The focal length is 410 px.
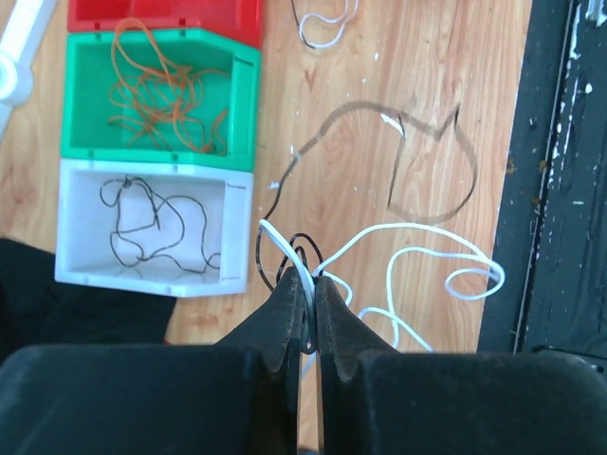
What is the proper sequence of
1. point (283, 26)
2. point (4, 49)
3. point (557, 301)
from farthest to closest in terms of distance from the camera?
point (4, 49)
point (283, 26)
point (557, 301)

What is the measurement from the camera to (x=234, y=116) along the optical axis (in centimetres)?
39.6

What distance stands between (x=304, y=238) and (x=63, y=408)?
39.8cm

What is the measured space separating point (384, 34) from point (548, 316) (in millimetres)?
316

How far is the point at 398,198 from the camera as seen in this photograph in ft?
1.334

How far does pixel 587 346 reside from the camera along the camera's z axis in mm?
366

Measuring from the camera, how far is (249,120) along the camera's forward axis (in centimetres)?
40.5

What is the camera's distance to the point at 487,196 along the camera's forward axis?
0.388 meters

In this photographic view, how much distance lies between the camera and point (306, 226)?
1.403 feet

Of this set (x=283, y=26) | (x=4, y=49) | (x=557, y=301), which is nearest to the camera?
(x=557, y=301)

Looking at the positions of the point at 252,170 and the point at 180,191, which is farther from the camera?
the point at 180,191

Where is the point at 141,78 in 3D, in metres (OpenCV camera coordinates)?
(-0.175, -0.162, 0.446)

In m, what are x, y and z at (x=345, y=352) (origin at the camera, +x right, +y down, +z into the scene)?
(0.008, 0.024, 0.079)

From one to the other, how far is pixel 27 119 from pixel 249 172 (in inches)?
12.16

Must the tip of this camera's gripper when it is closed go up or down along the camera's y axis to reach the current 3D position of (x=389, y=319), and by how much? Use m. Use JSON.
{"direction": "down", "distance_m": 0.073}

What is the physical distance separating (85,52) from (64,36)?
0.126 metres

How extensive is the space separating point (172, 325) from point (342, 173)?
0.254 m

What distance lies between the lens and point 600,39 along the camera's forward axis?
0.366m

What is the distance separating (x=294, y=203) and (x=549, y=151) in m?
0.251

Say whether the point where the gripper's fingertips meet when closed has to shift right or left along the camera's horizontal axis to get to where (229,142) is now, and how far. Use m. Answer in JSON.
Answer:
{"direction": "left", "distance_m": 0.074}

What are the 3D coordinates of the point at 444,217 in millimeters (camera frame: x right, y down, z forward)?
(138, -10, 397)

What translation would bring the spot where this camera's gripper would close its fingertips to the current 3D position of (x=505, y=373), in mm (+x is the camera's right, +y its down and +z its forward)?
(14, -8, -116)

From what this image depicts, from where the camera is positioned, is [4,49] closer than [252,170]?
No

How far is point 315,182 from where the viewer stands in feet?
1.396

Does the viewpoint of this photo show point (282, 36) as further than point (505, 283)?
Yes

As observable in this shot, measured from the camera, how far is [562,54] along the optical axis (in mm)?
374

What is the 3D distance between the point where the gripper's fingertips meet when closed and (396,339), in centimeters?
28.9
